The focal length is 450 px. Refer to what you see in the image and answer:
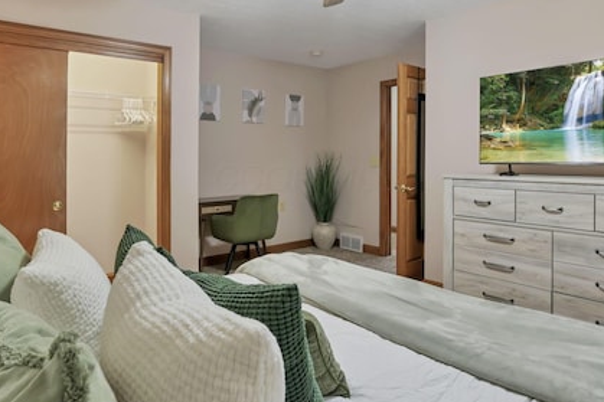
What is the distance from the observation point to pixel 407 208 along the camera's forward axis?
3.96 m

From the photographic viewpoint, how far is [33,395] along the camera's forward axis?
0.51 meters

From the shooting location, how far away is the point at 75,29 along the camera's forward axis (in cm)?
320

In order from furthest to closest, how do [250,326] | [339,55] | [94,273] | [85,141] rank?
[339,55] > [85,141] > [94,273] > [250,326]

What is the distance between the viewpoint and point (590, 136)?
275 cm

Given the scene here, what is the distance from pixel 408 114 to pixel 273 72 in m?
2.18

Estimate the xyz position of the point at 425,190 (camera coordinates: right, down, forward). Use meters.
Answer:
(1.11, -0.10, 3.97)

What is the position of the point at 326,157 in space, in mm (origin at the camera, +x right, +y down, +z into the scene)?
(334, -594, 6009)

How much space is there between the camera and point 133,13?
3430 mm

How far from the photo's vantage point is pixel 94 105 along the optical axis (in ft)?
13.9

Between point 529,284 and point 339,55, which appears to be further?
point 339,55

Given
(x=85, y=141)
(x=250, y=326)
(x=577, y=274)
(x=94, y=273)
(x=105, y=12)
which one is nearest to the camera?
(x=250, y=326)

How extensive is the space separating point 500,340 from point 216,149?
164 inches

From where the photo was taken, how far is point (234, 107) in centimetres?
519

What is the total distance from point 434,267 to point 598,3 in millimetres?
2299

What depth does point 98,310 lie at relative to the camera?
1.13 metres

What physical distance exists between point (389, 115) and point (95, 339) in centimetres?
472

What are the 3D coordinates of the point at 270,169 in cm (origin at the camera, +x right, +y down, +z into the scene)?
(-39, -41, 558)

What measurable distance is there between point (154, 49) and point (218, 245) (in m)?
2.38

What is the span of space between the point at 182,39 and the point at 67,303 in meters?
3.11

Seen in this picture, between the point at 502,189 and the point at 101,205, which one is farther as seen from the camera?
the point at 101,205

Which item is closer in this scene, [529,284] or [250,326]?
[250,326]

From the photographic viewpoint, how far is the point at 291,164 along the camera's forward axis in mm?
5769
